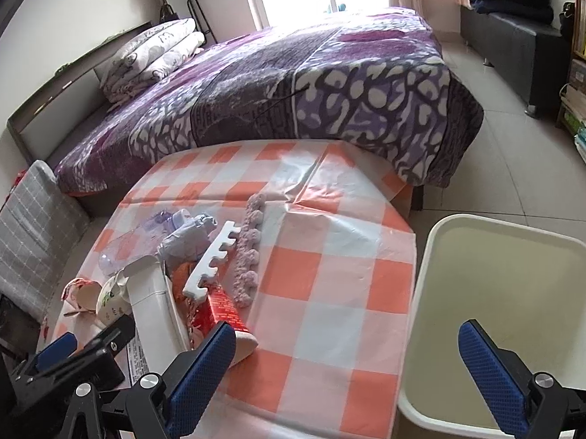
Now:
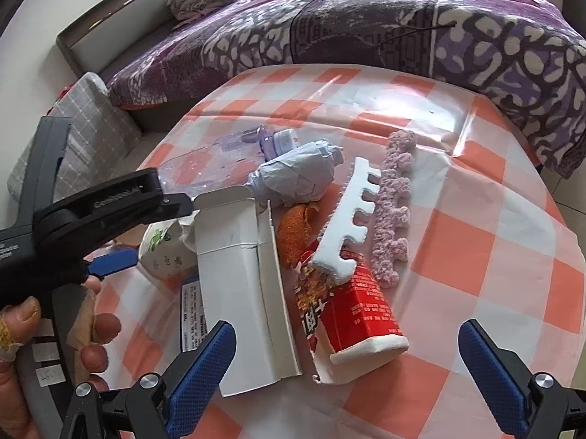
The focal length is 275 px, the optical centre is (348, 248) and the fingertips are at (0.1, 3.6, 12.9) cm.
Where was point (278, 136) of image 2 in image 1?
[175, 215]
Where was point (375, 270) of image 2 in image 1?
[234, 295]
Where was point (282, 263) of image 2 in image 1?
[175, 299]
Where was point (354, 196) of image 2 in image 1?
[215, 249]
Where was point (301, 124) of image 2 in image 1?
[195, 202]
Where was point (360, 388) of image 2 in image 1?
[234, 377]
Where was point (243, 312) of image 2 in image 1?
[162, 337]
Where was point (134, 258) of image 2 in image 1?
[93, 317]
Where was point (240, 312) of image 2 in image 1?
[160, 337]
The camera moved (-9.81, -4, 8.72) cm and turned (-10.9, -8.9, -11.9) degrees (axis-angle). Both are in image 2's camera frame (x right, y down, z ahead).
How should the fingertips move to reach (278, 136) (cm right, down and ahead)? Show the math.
In image 1: (175, 215)
Lens distortion: too large to triangulate
Depth ~ 24.6 cm
Right of the camera ~ -6.9 cm
Down from the camera ~ -11.0 cm
Offset = (right, down, depth) - fingertips = (-6.9, -11.0, 24.6) - (0.1, 3.6, 12.9) = (-7.0, -14.6, 11.7) cm
Between the fingers? no
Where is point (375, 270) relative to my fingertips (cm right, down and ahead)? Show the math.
In image 1: (234, 295)
Lens distortion: too large to triangulate
Depth ~ 19.6 cm
Right of the camera = (x - centre x) * depth / focal length = (375 - 348) * 19.6 / 275 = 1.9 cm
Down from the camera = (y - centre y) * depth / focal length = (270 - 248) * 19.6 / 275 = 1.6 cm
Offset = (right, down, depth) - fingertips = (1.9, 1.6, 19.6) - (0.1, 3.6, 12.9) = (1.8, -2.0, 6.7) cm
Between the fingers? no
